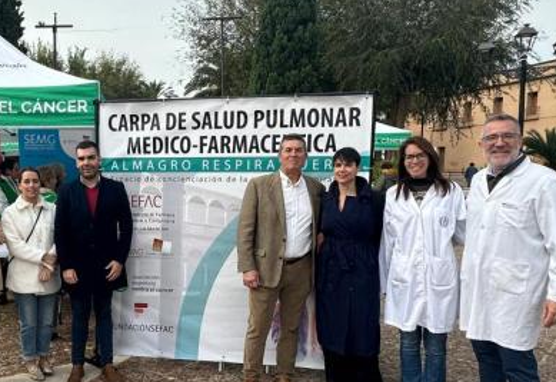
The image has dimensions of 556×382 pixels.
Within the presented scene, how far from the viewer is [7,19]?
16074 mm

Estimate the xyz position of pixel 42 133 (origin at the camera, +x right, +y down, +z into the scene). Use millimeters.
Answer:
(-3581, -868, 8260)

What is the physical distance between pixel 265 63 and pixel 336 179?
1537 centimetres

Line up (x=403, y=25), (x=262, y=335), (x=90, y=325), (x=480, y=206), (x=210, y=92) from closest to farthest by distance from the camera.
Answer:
(x=480, y=206), (x=262, y=335), (x=90, y=325), (x=403, y=25), (x=210, y=92)

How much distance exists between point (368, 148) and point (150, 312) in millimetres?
2145

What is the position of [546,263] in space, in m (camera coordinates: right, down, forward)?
(1.39, 0.40, 3.19)

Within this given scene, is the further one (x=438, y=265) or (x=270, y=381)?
(x=270, y=381)

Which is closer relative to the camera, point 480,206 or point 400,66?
point 480,206

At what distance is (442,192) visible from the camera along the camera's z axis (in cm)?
362

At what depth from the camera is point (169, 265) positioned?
14.7ft

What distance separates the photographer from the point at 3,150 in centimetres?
1085

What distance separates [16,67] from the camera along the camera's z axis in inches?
217

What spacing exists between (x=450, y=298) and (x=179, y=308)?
208 cm

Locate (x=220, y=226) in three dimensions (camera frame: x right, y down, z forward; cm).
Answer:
(-46, 28, 439)

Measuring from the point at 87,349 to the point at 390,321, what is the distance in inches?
111

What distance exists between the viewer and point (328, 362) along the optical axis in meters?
4.01

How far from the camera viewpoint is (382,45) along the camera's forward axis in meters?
19.3

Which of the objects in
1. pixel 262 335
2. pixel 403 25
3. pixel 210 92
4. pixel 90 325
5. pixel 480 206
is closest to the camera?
pixel 480 206

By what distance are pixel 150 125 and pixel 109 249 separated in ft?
3.45

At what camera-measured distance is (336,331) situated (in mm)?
3872

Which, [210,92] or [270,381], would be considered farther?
[210,92]

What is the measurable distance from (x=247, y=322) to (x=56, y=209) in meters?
1.65

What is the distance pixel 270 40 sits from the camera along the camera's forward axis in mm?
18379
